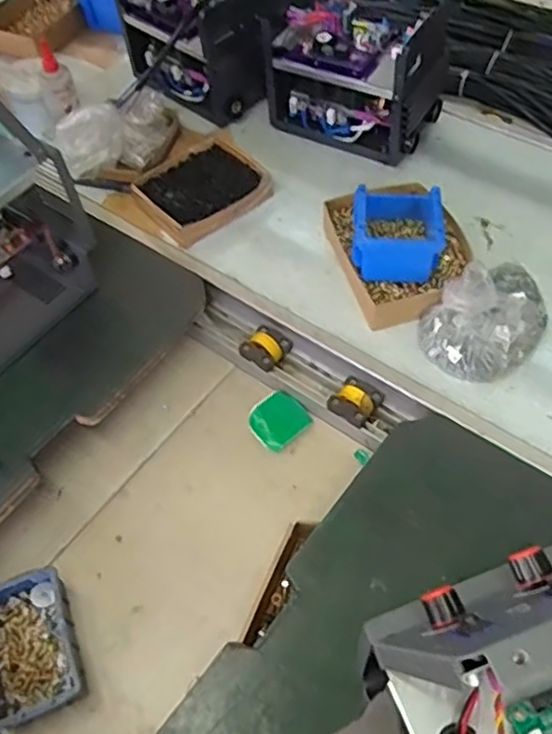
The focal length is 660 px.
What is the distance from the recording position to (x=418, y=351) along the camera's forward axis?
0.838 m

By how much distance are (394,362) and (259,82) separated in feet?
1.920

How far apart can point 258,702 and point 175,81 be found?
100.9 centimetres

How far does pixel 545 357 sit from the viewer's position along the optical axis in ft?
2.708

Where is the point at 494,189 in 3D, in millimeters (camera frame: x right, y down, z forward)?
(334, -272, 1006)

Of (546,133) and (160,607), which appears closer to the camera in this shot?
(160,607)

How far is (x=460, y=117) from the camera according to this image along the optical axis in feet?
3.639

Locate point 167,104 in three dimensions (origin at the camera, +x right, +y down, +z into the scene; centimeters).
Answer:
(-17.7, -42.9, 107.0)

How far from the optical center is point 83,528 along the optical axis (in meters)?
0.818

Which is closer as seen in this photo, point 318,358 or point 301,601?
point 301,601

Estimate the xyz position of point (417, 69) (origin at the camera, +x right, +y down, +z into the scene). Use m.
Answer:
(0.203, -0.424, 0.938)

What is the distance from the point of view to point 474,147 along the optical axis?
1.060 m

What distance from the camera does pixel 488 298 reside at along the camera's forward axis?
77.9cm

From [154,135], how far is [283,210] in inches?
10.10

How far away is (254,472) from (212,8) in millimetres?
710

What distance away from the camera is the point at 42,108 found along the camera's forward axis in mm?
1069

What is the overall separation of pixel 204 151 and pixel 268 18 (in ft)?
0.714

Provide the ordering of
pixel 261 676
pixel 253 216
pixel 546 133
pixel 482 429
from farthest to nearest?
pixel 546 133, pixel 253 216, pixel 482 429, pixel 261 676

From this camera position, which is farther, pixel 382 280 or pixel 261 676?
pixel 382 280

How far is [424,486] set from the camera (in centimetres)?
70.6

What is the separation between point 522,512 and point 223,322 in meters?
0.467

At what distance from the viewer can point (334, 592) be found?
65.7cm

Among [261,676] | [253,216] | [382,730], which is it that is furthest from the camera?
[253,216]
